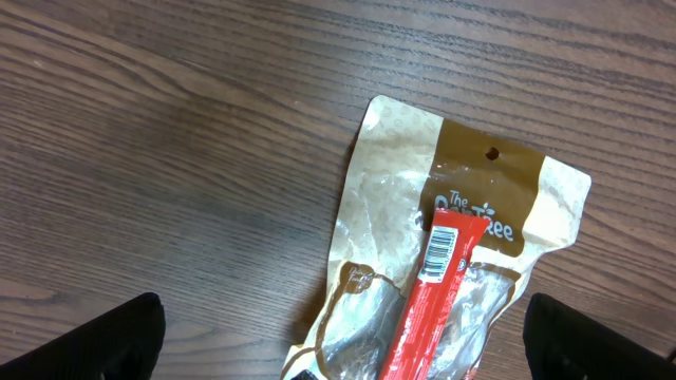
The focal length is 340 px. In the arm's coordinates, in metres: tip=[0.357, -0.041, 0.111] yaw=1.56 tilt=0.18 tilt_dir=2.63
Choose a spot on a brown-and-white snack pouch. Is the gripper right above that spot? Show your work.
Brown-and-white snack pouch: at (428, 164)
Going straight down, the gripper lands at: (321, 188)
Gap right in the image: about 0.061 m
Gap up in the image: about 0.017 m
Image right, in the arm's axes = (cos(yaw), sin(yaw)) = (cos(1.56), sin(1.56)) = (0.011, 1.000)
Image up, in the arm's axes = (-sin(yaw), cos(yaw)) = (-1.000, 0.011)
Move = gap right * image right + gap up * image up = 0.061 * (0.011, 1.000) + 0.017 * (-1.000, 0.011) = (-0.016, 0.061) m
Goal = tip + move = (0.357, -0.041) + (-0.016, 0.061) = (0.341, 0.020) m
Length of the move = sqrt((-0.016)^2 + 0.061^2) = 0.063 m
Lined up (within 0.02 m)? 0.063 >= 0.02, so no
